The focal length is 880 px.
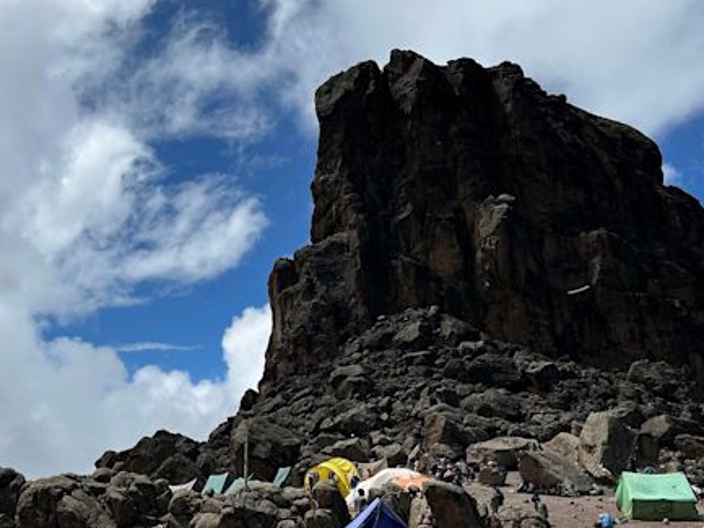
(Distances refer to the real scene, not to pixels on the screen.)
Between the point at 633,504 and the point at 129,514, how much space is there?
22538mm

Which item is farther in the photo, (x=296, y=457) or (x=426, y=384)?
(x=426, y=384)

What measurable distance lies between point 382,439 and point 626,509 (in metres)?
25.0

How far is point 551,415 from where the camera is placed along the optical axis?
232ft

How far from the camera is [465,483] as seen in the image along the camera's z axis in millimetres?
48114

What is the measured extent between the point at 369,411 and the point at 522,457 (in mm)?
23842

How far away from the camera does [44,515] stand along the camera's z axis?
109 feet

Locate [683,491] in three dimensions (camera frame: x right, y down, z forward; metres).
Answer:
(14.82, 10.32, 40.95)

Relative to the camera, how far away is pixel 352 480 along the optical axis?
141ft

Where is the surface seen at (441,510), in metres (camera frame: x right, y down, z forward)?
(2.48, 6.96, 24.81)

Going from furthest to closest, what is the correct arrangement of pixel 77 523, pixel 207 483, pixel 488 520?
1. pixel 207 483
2. pixel 77 523
3. pixel 488 520

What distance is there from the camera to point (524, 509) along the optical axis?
2975cm

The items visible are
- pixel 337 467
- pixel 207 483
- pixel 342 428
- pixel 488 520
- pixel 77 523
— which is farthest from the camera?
pixel 342 428

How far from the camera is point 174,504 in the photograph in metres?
33.0

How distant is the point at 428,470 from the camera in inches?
2011

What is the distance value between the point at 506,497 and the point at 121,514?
18365 mm

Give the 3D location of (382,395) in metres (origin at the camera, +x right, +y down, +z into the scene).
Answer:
(2.64, 11.73, 77.88)

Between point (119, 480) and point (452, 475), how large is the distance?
18.7 meters

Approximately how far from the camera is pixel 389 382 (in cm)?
7999

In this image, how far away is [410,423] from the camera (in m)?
67.2

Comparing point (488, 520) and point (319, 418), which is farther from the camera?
point (319, 418)

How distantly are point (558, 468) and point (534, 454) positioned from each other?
5.07 feet

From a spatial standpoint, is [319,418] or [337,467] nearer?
[337,467]
